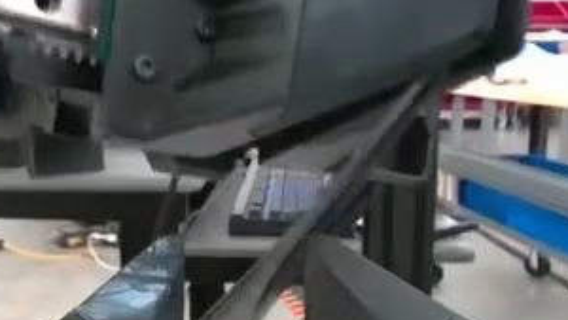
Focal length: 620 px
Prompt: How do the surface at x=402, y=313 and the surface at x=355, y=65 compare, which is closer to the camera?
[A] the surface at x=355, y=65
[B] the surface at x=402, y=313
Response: B

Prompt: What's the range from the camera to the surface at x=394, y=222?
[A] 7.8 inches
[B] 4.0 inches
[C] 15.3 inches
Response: C

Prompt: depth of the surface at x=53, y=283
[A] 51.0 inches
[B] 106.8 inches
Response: B

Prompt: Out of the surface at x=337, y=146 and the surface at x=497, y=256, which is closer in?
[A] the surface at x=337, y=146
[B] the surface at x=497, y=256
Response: A

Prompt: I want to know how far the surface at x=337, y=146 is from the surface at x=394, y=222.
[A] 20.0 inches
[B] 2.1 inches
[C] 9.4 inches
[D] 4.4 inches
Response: C

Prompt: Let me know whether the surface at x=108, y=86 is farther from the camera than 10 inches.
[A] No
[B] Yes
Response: A

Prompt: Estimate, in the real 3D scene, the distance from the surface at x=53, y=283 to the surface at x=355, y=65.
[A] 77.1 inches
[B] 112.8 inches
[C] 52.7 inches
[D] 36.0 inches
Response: B

